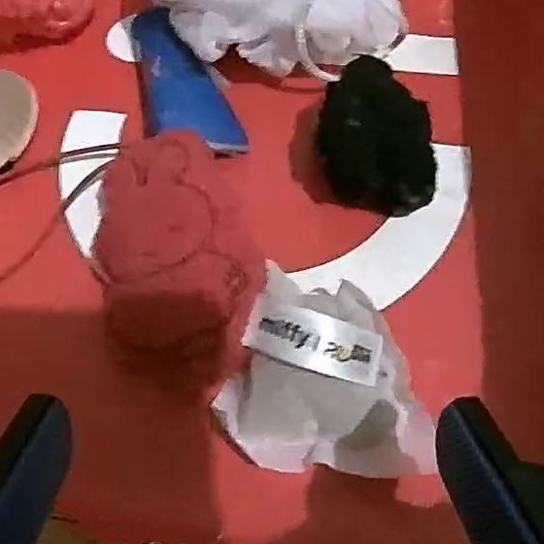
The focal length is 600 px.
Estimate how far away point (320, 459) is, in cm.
13.9
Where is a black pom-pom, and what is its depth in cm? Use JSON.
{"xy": [376, 130], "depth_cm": 15.7}
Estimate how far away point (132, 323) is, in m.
0.142
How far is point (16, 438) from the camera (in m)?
0.093
